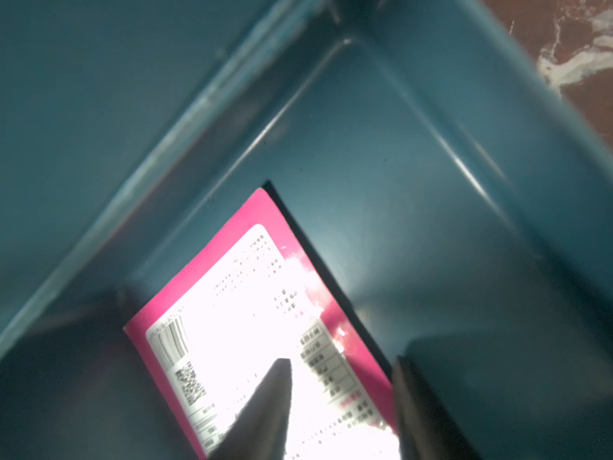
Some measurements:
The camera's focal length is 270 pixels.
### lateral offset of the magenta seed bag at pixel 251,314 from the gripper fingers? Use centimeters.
left: 3.8

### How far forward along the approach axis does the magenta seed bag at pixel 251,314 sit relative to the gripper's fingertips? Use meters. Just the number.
0.020

